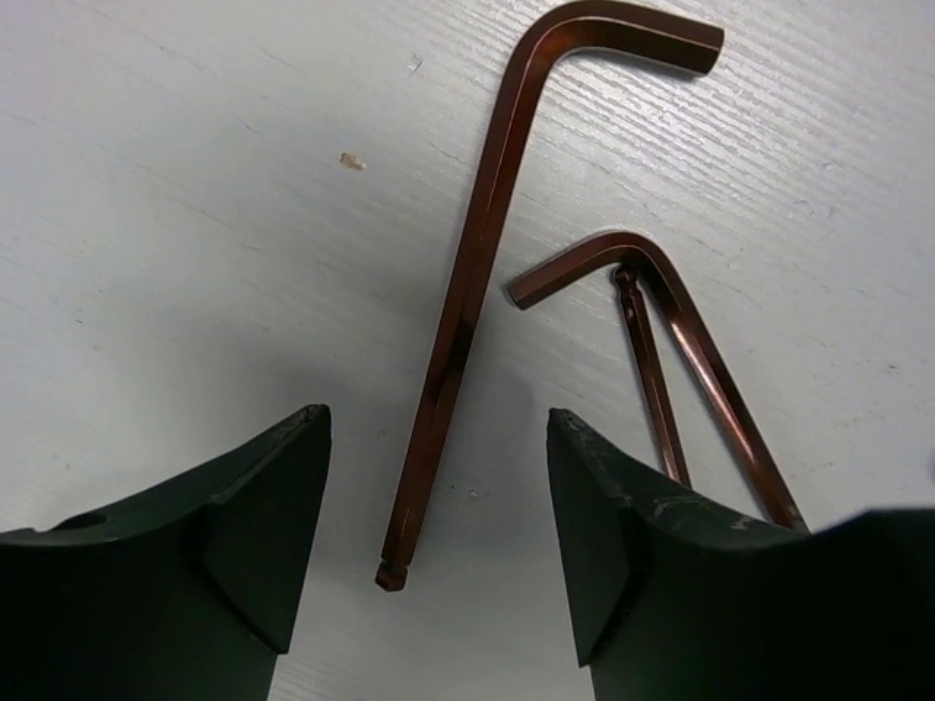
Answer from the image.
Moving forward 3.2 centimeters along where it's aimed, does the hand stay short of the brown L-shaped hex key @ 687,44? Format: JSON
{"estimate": true}

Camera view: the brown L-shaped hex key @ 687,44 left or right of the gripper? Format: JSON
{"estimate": "right"}

